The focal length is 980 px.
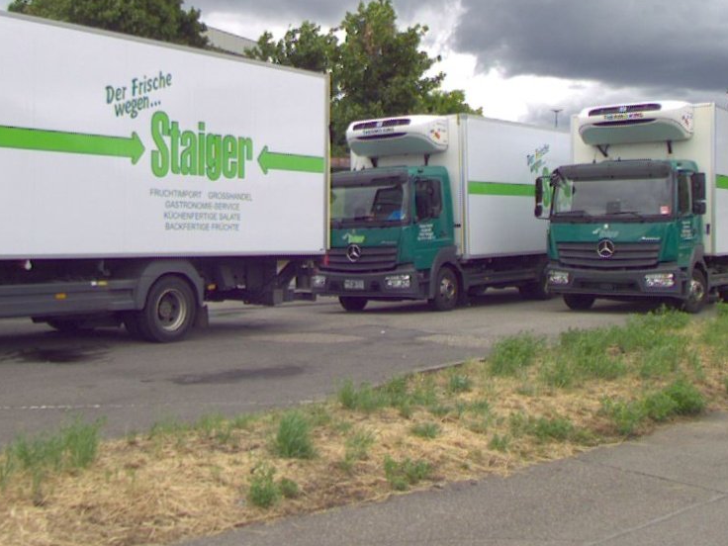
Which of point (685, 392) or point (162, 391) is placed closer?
point (685, 392)

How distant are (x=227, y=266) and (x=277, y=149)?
5.75 ft

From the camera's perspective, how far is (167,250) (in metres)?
12.1

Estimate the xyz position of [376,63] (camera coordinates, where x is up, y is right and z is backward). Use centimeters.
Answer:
(945, 50, -4606)

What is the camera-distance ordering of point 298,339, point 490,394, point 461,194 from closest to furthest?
point 490,394, point 298,339, point 461,194

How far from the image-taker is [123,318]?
1255 centimetres

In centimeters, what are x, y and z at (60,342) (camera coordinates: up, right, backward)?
(-83, -375, -1181)

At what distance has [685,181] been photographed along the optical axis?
17.8m

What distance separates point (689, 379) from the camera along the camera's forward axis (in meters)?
8.64

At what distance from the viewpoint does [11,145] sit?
10.3 meters

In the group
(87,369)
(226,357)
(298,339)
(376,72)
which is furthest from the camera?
(376,72)

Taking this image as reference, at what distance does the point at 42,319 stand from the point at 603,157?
11.0 meters

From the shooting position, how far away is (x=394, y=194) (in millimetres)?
18904

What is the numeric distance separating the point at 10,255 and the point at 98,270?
1.53 m

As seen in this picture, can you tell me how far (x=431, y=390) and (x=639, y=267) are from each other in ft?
32.6

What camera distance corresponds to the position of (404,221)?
1703 cm

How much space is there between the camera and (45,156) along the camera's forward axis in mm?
10696

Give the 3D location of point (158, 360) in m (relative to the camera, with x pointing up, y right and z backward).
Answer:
(-0.89, -2.19, -10.25)

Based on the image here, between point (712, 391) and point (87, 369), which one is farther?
point (87, 369)

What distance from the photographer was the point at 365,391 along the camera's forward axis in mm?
8062

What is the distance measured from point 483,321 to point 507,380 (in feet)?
21.4

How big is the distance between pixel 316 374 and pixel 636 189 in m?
10.7

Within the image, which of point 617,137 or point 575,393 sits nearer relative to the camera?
point 575,393
